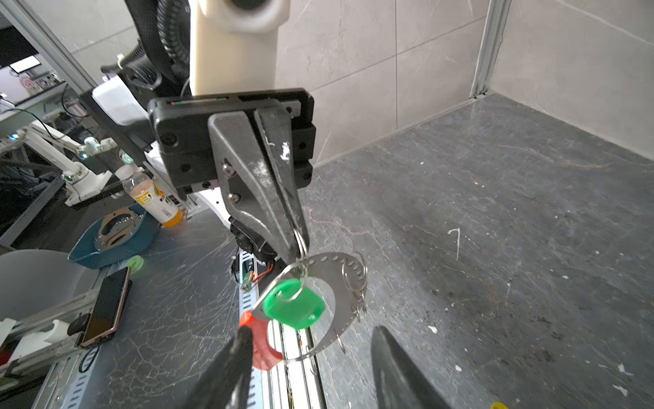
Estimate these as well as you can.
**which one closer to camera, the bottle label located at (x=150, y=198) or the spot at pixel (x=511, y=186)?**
the spot at pixel (x=511, y=186)

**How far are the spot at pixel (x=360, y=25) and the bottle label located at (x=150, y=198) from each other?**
approx. 705 millimeters

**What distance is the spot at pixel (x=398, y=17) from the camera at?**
approx. 592 millimeters

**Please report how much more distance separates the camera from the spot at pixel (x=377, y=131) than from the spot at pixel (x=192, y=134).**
approx. 649 millimeters

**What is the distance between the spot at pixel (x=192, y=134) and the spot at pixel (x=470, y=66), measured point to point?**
approx. 896 millimeters

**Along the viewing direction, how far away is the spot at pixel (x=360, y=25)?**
approx. 582 millimeters

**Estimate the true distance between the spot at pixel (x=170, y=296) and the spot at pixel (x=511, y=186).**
approx. 794 millimeters

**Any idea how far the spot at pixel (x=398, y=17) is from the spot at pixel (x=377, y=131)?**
approx. 288 millimeters

